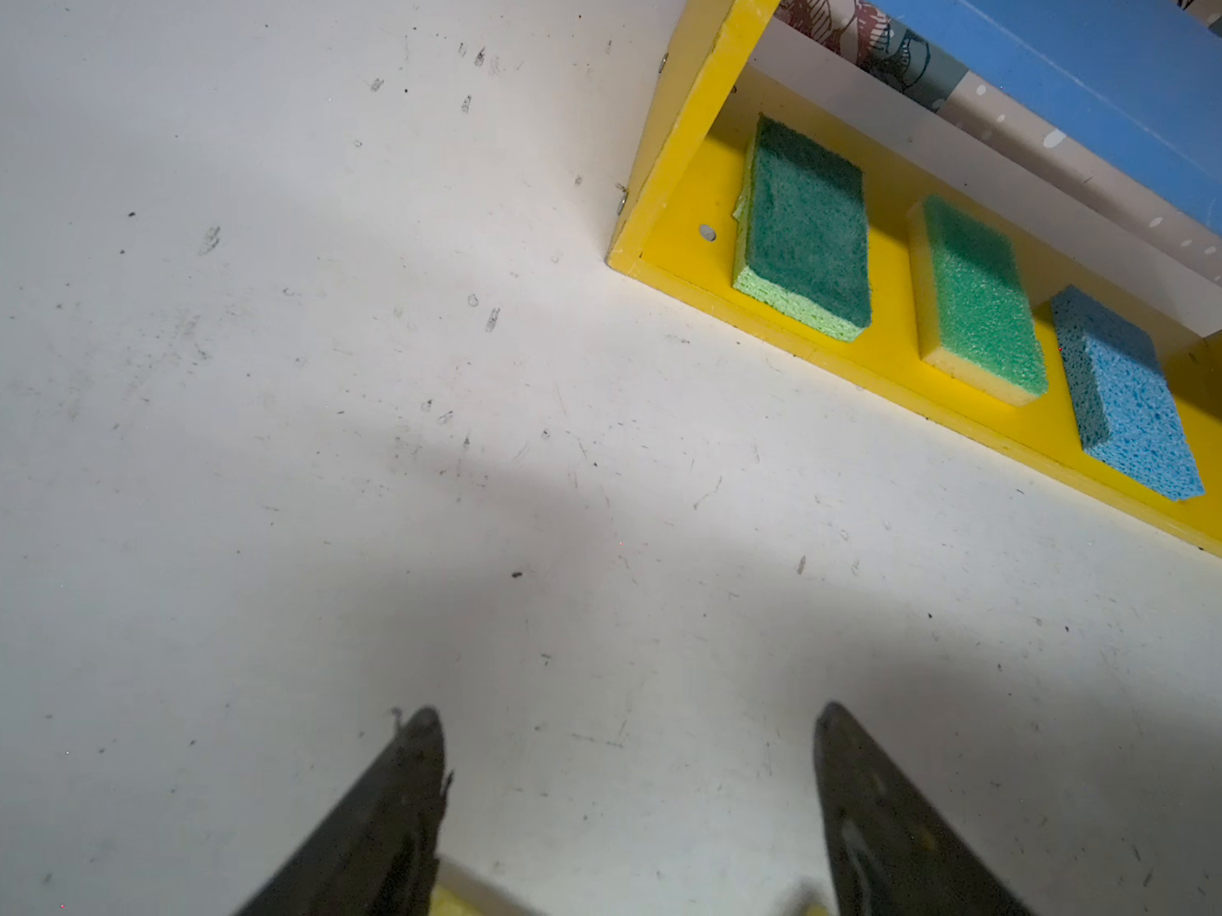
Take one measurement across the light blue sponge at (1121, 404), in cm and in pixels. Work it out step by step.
Real span ≈ 12.7 cm
Edges: (1083, 292), (1151, 488)
Apparent span = √((1151 − 1083)² + (488 − 292)²) = 207 px
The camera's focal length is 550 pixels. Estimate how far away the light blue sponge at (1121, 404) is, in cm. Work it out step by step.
Distance from the camera = focal length × real span / apparent span = 550 × 12.7 / 207 = 33.7 cm
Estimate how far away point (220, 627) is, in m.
0.149
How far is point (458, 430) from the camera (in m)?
0.197
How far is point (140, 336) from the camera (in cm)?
17.2
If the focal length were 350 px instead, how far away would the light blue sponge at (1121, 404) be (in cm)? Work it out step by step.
Distance from the camera = focal length × real span / apparent span = 350 × 12.7 / 207 = 21.5 cm
